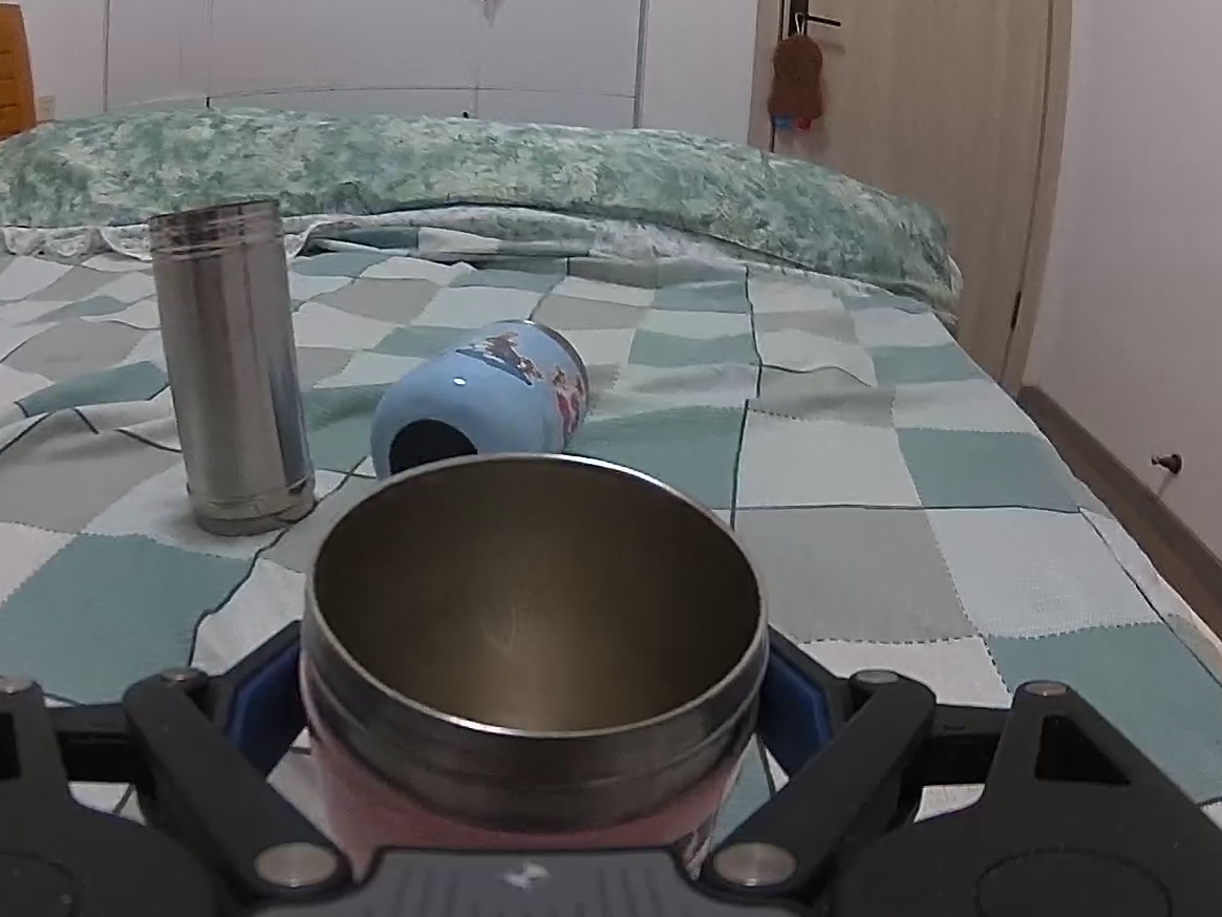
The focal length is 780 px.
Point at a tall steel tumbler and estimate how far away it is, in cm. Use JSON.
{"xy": [221, 269], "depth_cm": 29.6}
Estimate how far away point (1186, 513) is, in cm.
115.7
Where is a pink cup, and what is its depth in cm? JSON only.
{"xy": [536, 643], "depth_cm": 14.6}
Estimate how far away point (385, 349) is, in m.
0.573
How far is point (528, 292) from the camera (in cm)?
73.3
